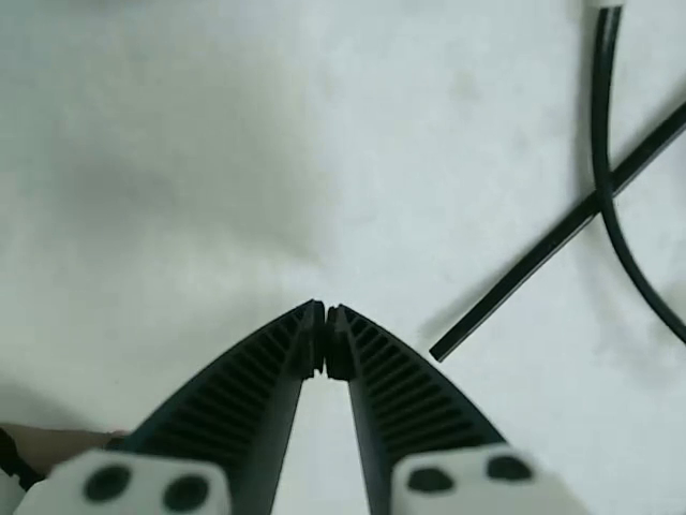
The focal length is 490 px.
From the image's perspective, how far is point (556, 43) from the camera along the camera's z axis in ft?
0.39

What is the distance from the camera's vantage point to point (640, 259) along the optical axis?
0.14 meters

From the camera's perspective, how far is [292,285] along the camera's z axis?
148 millimetres

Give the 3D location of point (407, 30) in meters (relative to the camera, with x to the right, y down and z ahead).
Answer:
(0.017, -0.053, 0.117)

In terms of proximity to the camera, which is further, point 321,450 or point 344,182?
point 321,450

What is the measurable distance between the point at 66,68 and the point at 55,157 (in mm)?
24

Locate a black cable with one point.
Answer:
(536, 263)

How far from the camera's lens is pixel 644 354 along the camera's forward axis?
15.7 cm

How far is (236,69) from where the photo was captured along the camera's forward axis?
12.1 cm

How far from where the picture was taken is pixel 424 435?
82 millimetres

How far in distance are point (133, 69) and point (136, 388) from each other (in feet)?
0.34

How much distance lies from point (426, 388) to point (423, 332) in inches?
2.43

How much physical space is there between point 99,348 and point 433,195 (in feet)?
0.39

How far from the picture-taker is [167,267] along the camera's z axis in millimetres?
146

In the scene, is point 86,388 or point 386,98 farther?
point 86,388

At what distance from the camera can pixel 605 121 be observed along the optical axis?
12.1 centimetres

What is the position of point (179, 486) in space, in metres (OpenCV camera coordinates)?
(-0.022, 0.033, 0.068)
